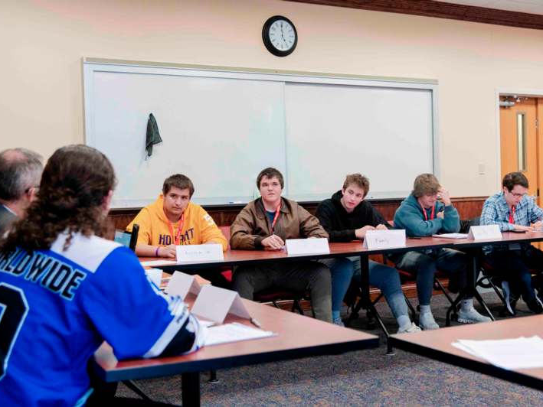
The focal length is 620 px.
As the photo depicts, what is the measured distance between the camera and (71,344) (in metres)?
1.42

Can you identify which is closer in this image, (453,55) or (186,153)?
(186,153)

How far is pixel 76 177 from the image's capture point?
1.51m

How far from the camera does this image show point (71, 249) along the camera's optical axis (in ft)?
4.75

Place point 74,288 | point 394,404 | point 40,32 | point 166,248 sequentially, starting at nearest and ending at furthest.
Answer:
1. point 74,288
2. point 394,404
3. point 166,248
4. point 40,32

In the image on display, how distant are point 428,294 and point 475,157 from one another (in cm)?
260

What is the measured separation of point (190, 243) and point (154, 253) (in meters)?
0.50

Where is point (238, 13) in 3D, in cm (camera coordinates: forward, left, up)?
(545, 29, 168)

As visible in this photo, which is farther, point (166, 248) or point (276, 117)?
point (276, 117)

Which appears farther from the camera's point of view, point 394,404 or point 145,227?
point 145,227

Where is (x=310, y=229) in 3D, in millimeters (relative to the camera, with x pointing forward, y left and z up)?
(4249, -269, -177)

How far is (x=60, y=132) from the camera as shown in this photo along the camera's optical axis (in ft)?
15.8

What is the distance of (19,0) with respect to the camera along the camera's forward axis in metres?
4.67

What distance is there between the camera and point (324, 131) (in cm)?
578

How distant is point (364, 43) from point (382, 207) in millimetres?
1614

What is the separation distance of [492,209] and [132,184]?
2.94 meters

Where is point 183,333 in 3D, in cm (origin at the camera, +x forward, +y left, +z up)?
(147, 21, -31)

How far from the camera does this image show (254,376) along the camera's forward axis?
3487mm

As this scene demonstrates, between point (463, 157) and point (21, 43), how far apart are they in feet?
14.4

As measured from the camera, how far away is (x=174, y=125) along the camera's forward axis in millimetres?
5167

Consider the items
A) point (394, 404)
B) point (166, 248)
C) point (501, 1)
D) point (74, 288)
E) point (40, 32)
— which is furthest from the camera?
point (501, 1)

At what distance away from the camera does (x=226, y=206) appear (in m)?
5.35

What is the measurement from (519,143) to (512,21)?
1352 millimetres
